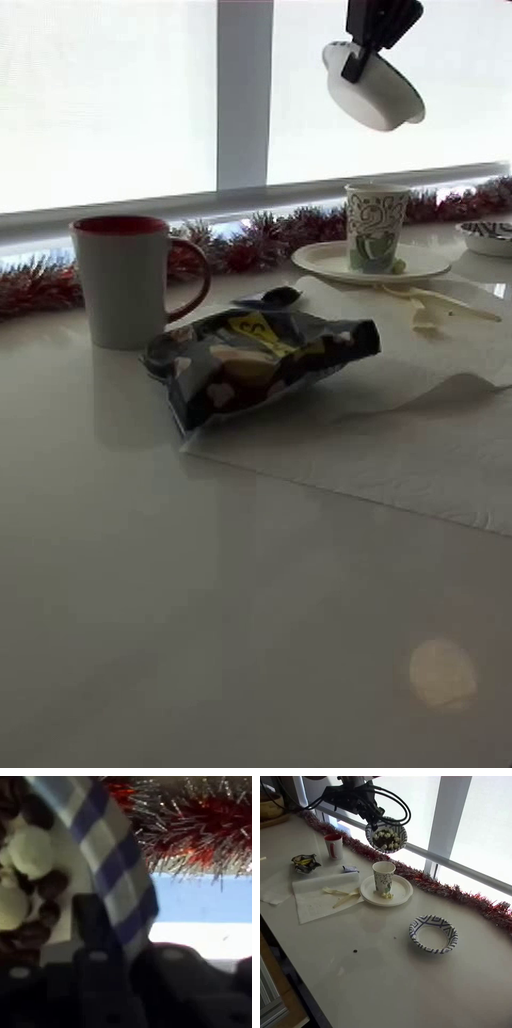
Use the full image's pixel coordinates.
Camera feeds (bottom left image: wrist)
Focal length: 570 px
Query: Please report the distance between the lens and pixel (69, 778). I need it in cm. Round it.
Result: 13 centimeters.
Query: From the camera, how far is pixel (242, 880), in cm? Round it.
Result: 52 centimeters.
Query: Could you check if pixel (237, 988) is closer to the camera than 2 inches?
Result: Nope.
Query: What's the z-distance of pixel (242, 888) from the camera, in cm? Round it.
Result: 53 centimeters.
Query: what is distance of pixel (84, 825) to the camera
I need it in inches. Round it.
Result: 5 inches.
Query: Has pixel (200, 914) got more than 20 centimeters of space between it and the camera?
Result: Yep.
